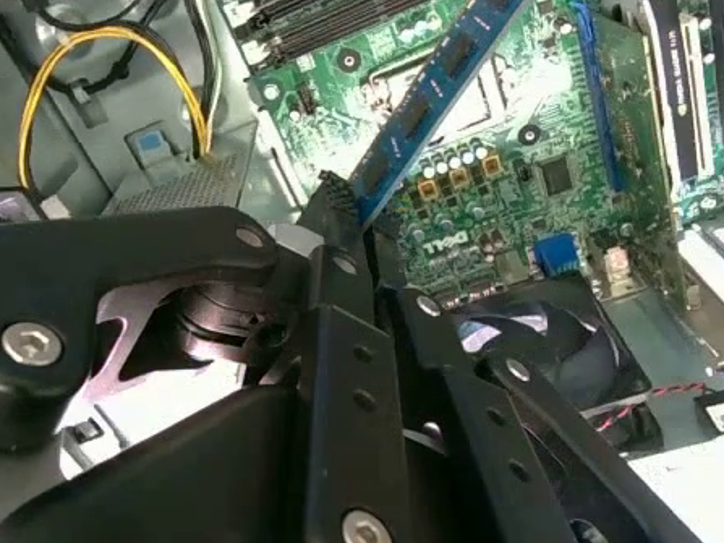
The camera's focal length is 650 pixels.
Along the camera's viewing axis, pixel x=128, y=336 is 4 inches out.
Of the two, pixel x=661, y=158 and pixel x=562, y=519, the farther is pixel x=661, y=158.
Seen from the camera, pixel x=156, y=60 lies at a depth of 13 inches.
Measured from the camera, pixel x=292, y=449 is 3 inches away.
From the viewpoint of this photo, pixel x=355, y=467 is 3 inches away.
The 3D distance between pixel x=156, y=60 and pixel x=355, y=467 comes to 12 inches.
